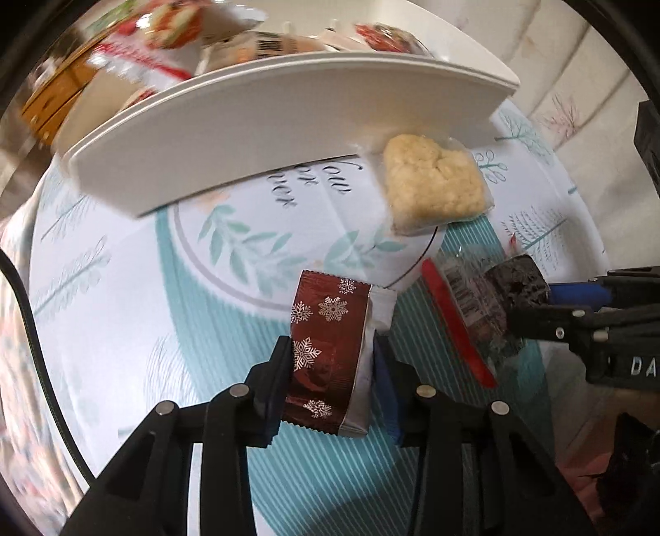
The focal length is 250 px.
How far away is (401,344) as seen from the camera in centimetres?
13.5

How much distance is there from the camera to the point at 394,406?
73 millimetres

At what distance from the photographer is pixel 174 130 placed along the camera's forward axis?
3.47 inches

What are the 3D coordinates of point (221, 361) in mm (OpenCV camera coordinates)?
(-59, 45, 127)

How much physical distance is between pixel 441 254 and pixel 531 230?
10.6cm

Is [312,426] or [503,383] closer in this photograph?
[312,426]

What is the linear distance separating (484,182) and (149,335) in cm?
23.6

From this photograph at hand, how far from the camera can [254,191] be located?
153 mm

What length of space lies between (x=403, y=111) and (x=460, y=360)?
0.499ft

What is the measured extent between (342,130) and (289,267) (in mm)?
86

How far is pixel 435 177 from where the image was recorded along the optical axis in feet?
0.428

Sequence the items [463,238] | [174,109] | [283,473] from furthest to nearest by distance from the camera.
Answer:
[463,238] > [283,473] > [174,109]

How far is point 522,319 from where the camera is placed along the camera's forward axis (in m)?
0.105

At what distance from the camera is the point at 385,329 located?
0.122m

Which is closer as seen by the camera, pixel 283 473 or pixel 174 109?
pixel 174 109

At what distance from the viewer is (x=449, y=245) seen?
0.498ft

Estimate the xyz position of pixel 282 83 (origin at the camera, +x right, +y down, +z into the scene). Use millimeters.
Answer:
(-20, -86, 86)

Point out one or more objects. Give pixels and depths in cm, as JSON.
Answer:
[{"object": "maroon snowflake-print packet", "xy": [330, 351], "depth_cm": 11.1}]
